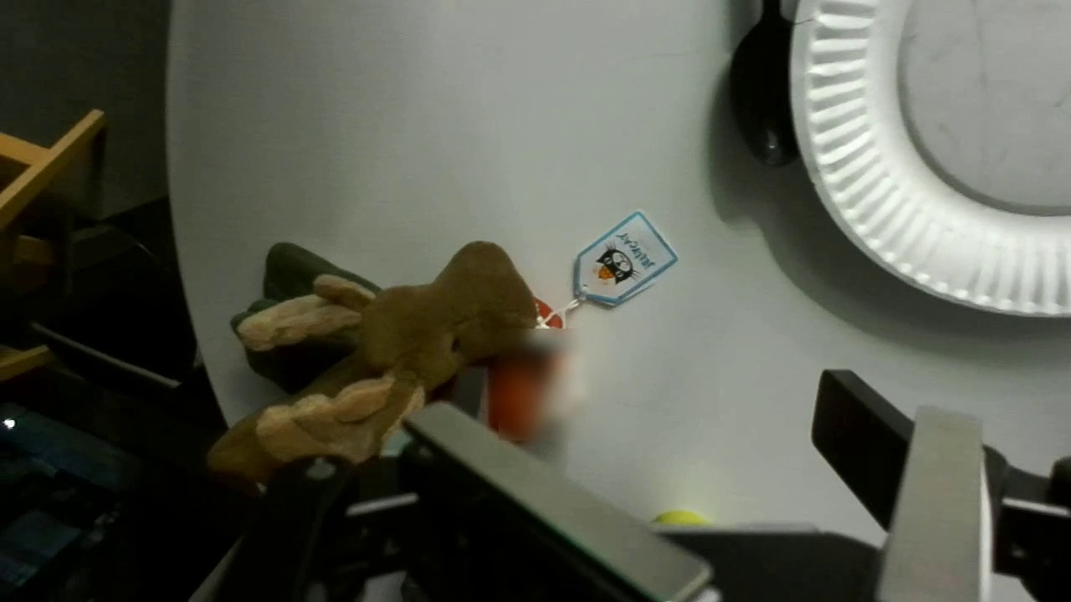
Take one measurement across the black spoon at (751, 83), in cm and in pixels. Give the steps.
True size: about 2.4 cm
Edges: (727, 85), (788, 82)
Size in pixels = sqrt((788 - 727)^2 + (85 - 82)^2) = 61 px
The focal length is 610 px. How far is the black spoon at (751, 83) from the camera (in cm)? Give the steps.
Depth = focal length * true size / size in pixels = 610 * 2.4 / 61 = 24.0 cm
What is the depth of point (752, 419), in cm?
33.7
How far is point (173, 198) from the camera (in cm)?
36.5
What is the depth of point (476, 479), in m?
0.099
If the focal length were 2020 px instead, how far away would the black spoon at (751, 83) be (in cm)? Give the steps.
Depth = focal length * true size / size in pixels = 2020 * 2.4 / 61 = 79.5 cm
